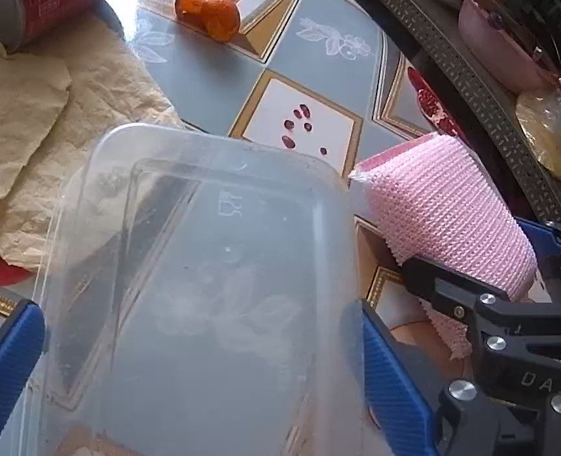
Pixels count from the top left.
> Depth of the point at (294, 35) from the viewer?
0.259 meters
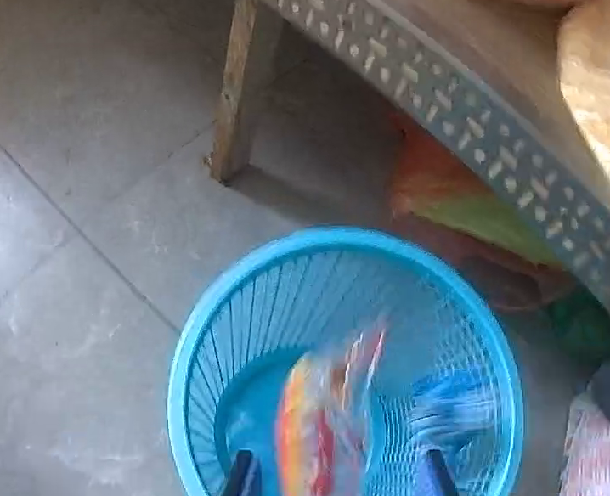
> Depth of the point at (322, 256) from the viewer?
0.385 meters
